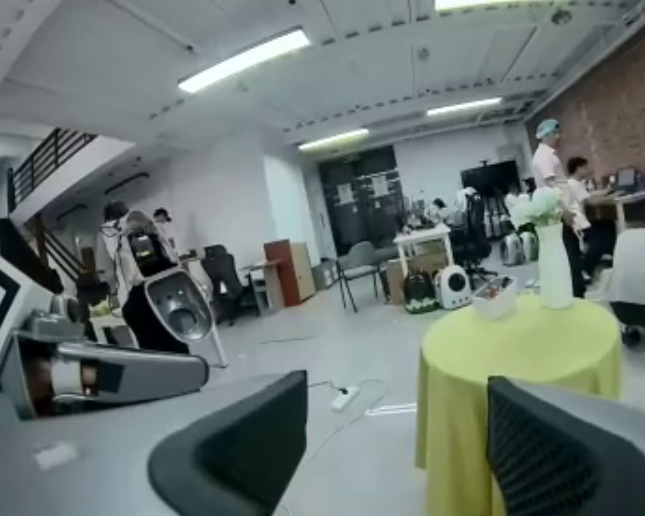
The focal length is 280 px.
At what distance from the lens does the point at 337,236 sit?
497.2cm

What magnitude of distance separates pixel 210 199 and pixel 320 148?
202.3 centimetres

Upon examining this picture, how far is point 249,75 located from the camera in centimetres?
279.2

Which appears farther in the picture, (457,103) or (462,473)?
(457,103)

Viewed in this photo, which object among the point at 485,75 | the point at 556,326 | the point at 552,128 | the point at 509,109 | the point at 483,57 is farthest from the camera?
the point at 509,109

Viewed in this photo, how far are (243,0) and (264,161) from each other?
2607 millimetres

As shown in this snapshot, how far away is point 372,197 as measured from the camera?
4.69 m

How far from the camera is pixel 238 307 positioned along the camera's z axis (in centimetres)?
462.8

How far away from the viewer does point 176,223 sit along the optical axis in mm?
4893

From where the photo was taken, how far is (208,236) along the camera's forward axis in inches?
186.01

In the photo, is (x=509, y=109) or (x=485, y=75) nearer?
(x=485, y=75)

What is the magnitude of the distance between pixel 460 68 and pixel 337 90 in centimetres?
176.3

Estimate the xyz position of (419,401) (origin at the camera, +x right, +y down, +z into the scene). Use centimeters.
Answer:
(25.5, 40.6, 71.3)

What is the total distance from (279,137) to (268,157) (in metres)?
0.64

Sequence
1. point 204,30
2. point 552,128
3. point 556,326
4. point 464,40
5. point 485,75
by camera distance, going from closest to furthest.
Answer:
point 556,326 → point 552,128 → point 204,30 → point 464,40 → point 485,75

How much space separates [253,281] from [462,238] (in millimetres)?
2929

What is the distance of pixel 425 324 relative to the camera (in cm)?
233.9

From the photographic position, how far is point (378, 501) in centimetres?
86.2

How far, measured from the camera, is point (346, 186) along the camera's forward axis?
4802 millimetres

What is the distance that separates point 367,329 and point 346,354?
451 mm

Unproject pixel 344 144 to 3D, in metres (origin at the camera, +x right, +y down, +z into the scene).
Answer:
(0.338, -1.953, 4.681)

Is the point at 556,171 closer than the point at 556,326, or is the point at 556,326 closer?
the point at 556,326

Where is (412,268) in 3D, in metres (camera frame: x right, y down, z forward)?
(0.938, 0.115, 2.874)
